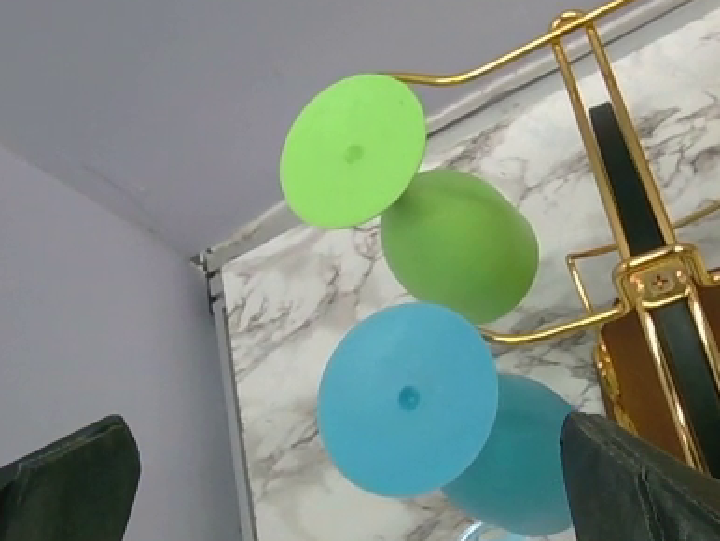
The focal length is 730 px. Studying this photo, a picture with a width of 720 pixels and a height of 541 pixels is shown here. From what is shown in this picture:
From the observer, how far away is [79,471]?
0.119 meters

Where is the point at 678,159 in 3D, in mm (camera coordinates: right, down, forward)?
(241, -83, 554)

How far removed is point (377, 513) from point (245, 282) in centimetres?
27.5

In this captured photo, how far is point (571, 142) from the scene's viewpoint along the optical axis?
23.84 inches

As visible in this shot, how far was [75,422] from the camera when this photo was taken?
1.782 ft

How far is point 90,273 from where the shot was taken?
0.641 metres

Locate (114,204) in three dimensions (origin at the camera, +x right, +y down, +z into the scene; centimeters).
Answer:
(-23.2, -6.1, 70.7)

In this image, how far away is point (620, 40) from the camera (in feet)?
2.062

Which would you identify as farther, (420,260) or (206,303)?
(206,303)

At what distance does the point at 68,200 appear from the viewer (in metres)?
0.660

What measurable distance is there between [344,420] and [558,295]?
0.318 m

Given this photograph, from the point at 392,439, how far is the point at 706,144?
1.326 feet

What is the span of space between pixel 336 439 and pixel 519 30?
47.0 cm

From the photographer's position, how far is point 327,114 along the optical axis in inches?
13.80

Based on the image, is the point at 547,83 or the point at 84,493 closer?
the point at 84,493

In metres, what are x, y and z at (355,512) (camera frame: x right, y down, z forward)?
(-0.004, 0.190, 0.562)

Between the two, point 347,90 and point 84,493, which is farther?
point 347,90

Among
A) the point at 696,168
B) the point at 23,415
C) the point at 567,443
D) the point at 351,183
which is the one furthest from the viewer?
the point at 696,168

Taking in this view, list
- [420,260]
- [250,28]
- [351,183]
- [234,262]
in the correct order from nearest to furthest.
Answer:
1. [351,183]
2. [420,260]
3. [250,28]
4. [234,262]

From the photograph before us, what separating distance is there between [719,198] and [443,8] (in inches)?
10.27

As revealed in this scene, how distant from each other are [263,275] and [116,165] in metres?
0.164

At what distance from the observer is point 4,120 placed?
604 mm

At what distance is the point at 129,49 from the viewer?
0.577 m
